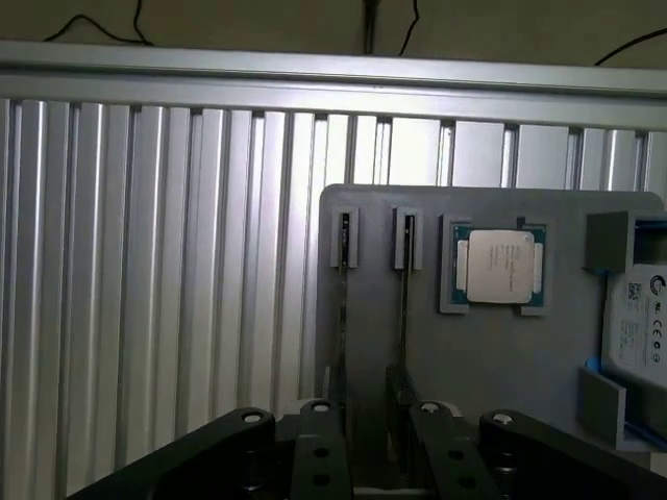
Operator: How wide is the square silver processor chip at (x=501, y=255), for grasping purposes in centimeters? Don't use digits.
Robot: four centimetres
